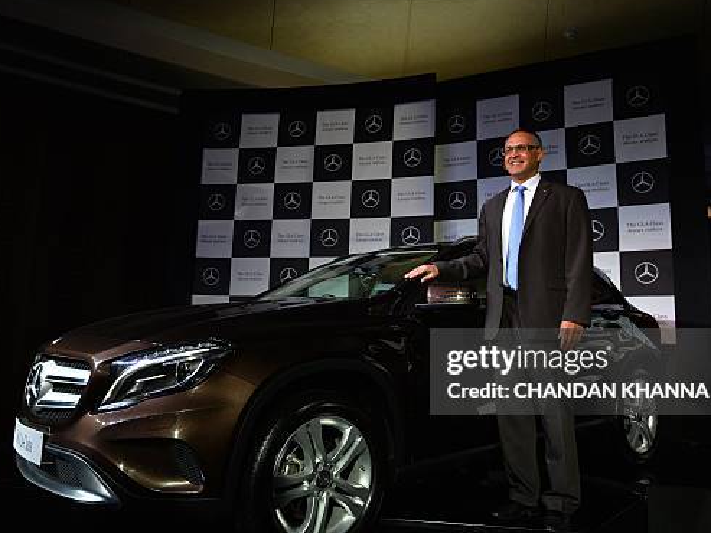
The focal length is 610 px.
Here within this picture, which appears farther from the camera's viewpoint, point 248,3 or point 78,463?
point 248,3

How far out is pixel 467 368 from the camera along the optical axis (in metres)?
2.41

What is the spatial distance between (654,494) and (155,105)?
16.3 feet

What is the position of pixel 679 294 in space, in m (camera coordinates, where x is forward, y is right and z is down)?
(3.81, 2.02, 0.18)

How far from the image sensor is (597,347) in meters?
2.93

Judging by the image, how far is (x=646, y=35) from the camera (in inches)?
193

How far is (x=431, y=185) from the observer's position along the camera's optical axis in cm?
449

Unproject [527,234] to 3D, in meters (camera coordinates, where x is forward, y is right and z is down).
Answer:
(2.42, 0.68, -0.13)

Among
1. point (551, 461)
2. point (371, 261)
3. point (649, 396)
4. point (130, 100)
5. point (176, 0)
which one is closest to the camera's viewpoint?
point (551, 461)

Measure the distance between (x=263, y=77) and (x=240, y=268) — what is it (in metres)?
1.66

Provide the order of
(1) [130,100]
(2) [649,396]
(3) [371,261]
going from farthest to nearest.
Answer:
(1) [130,100], (2) [649,396], (3) [371,261]

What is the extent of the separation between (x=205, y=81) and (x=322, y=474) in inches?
157

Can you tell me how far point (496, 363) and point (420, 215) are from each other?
7.17 ft

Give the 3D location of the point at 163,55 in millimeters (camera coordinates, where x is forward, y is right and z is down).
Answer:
(4654, -1459, -1607)

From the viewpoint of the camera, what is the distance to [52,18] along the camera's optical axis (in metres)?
4.19

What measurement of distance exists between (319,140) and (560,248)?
2.82 meters

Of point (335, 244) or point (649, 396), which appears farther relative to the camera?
point (335, 244)

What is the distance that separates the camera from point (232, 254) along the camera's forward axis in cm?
483

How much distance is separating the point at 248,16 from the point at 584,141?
266 centimetres

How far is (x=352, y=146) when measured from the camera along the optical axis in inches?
188

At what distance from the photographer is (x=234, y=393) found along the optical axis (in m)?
1.83

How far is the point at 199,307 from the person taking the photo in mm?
2403
